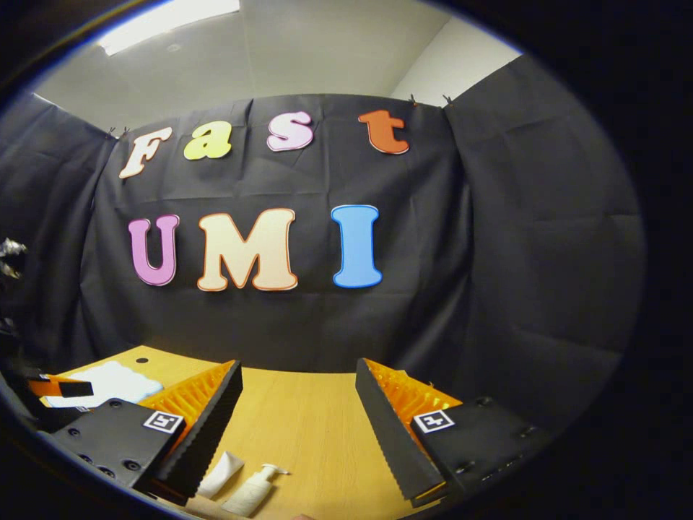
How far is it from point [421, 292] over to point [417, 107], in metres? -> It's about 0.985 m.
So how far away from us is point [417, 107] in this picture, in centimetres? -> I'd estimate 87.8 cm.
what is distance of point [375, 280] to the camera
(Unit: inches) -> Point [375, 280] sits about 31.0 in away.
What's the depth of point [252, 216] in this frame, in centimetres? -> It's about 75.1 cm away.
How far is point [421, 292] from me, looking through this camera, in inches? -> The camera is 31.3 in from point [421, 292].
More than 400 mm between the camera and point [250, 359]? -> Yes
